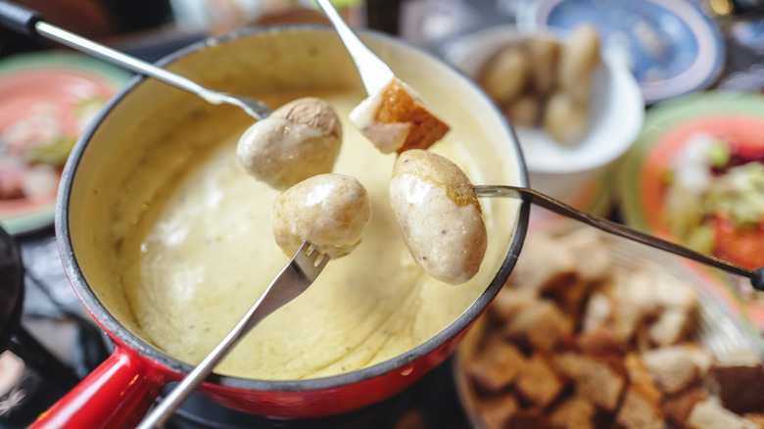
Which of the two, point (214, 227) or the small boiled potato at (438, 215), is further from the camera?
point (214, 227)
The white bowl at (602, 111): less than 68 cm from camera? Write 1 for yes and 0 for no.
1
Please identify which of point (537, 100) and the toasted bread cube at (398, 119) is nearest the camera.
the toasted bread cube at (398, 119)
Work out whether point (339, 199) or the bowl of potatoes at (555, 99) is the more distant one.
the bowl of potatoes at (555, 99)
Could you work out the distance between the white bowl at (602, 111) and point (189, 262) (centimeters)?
35.2 cm
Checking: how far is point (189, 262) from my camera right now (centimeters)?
30.5 cm
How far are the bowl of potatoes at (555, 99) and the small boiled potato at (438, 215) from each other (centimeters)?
30.8 cm
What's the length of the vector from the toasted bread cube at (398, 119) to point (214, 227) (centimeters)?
11.3 cm
